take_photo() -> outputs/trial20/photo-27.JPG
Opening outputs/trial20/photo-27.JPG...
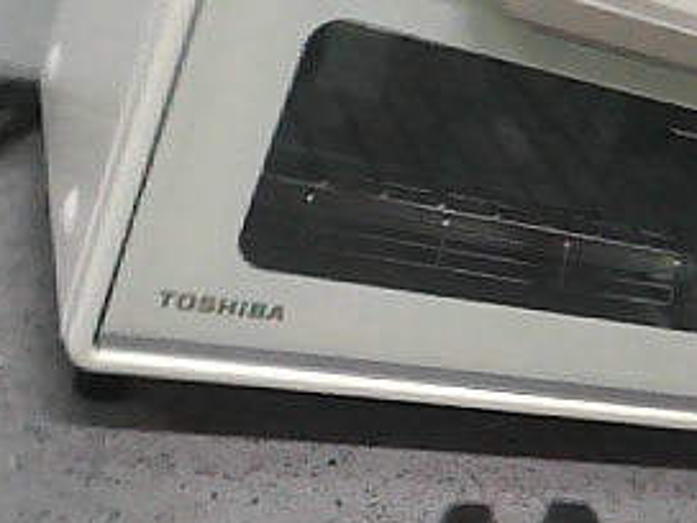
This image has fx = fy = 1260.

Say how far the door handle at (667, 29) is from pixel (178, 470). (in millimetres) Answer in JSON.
{"result_mm": 210}
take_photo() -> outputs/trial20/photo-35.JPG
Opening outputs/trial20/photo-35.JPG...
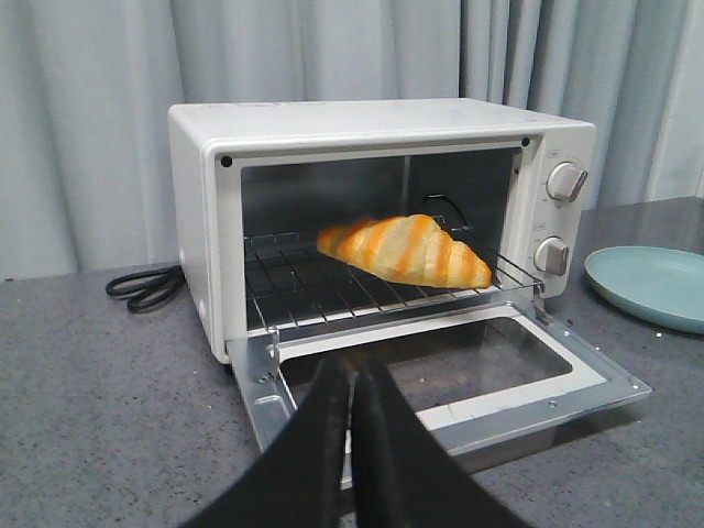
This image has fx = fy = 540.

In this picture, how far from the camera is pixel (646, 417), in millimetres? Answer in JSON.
{"result_mm": 427}
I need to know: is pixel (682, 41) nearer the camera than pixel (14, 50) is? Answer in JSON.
{"result": false}
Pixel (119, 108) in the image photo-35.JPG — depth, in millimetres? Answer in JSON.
{"result_mm": 605}
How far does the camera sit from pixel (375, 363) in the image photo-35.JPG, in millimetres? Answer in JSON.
{"result_mm": 105}
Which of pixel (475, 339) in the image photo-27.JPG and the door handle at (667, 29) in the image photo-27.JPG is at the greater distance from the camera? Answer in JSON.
{"result": "pixel (475, 339) in the image photo-27.JPG"}
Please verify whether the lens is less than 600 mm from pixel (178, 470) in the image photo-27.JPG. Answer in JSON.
{"result": true}
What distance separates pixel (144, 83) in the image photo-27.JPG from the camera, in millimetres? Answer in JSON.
{"result_mm": 371}
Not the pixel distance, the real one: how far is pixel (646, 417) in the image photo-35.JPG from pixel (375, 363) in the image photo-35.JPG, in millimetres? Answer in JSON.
{"result_mm": 408}
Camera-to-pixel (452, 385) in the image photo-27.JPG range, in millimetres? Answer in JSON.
{"result_mm": 444}
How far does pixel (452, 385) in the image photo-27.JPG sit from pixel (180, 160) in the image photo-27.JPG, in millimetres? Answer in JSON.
{"result_mm": 127}
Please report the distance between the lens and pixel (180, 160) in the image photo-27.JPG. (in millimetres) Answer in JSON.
{"result_mm": 387}
